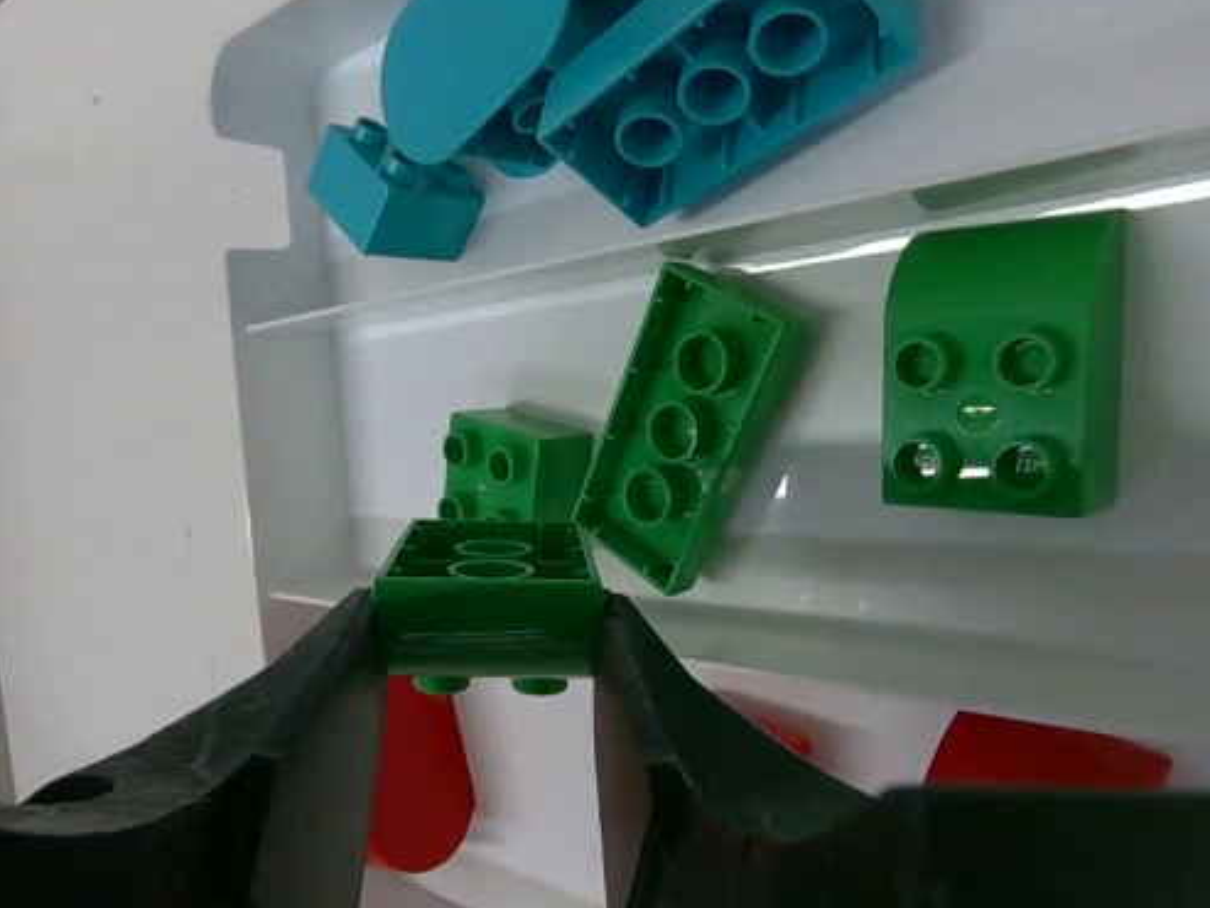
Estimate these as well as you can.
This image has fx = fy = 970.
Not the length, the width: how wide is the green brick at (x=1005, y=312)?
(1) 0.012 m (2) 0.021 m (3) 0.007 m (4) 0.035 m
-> 4
